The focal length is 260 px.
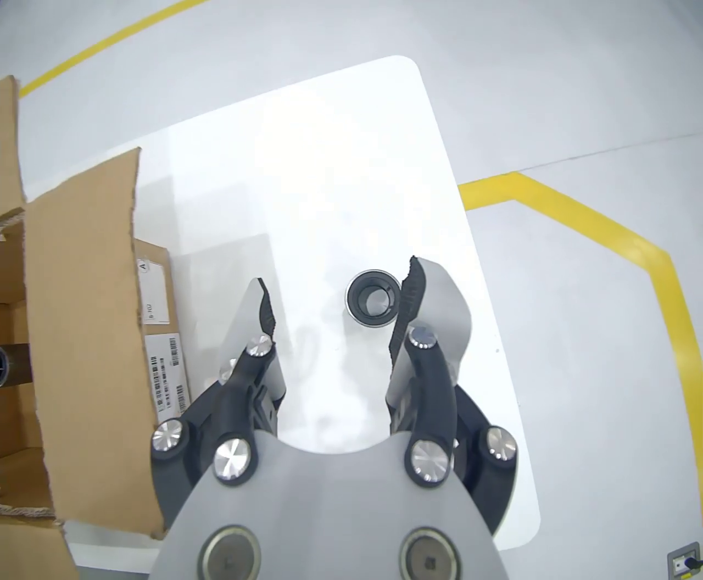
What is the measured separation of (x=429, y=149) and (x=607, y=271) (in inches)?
35.47

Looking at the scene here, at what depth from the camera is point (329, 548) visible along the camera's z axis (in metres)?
0.046

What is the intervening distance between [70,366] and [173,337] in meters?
0.151

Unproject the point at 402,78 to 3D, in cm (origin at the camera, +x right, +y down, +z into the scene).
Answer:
(7.3, -26.3, 32.5)

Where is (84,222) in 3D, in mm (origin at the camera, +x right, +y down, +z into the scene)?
(-174, -40, 163)

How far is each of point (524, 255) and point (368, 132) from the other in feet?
2.513

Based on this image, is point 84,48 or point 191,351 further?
point 84,48

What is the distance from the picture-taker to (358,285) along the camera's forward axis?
0.239 m

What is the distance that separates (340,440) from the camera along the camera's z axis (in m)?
0.288

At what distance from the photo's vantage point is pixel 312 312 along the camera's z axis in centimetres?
30.8

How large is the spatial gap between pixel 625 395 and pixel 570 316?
297 millimetres

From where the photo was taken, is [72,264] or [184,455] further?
[72,264]

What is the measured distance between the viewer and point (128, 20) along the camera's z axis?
1.273 metres

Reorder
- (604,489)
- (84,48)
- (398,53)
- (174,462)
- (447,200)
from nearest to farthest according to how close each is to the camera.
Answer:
(174,462) → (447,200) → (604,489) → (398,53) → (84,48)

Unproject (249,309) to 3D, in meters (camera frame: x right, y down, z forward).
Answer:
(-0.038, 0.011, 0.103)

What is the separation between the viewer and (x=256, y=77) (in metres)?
1.083

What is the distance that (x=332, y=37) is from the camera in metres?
1.061

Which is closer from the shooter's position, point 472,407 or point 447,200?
point 472,407

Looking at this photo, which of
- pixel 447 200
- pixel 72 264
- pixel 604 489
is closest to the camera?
pixel 72 264

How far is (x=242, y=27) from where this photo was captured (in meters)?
1.141

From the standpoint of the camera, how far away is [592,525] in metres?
0.696

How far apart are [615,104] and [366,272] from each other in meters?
1.339

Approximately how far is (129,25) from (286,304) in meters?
2.072
